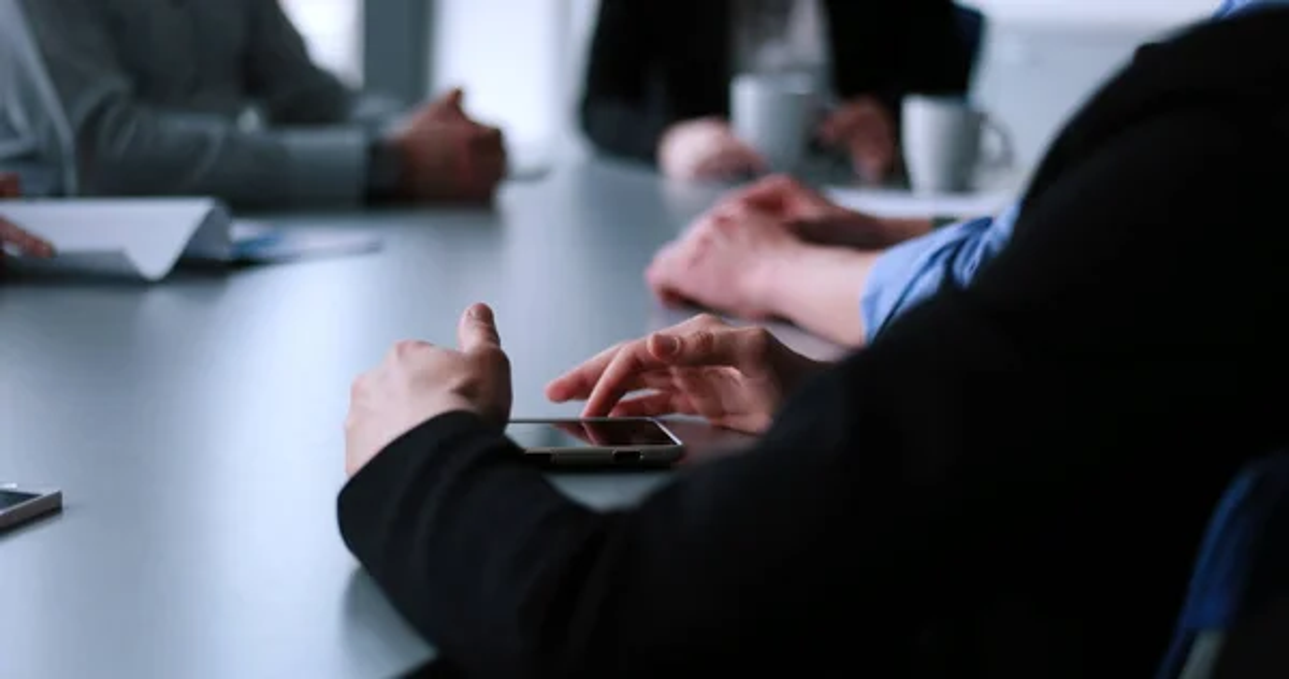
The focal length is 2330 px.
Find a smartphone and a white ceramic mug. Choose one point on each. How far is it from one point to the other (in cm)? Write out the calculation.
Smartphone: pixel (596, 441), depth ≈ 134.9 cm
White ceramic mug: pixel (948, 145), depth ≈ 265.9 cm
Difference in the image plane ≈ 46.9 cm
Depth difference = 265.9 - 134.9 = 131.0 cm
Total distance = √(difference in the image plane² + depth difference²) = √(46.9² + 131.0²) = 139.1 cm
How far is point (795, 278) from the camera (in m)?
1.84
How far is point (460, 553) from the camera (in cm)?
109.1
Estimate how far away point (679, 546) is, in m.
1.04
